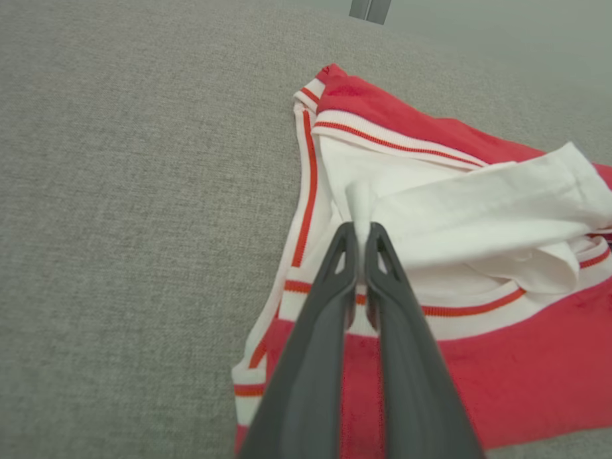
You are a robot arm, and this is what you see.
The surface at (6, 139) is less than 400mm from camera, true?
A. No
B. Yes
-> B.
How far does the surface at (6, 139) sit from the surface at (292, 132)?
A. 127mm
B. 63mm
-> A.
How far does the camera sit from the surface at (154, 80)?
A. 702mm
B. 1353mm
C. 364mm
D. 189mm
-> D.
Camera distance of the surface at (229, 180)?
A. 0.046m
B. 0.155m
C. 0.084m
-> B.
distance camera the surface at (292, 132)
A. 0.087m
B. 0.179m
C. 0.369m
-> B.
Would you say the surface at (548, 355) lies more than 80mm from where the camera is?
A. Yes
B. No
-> A.
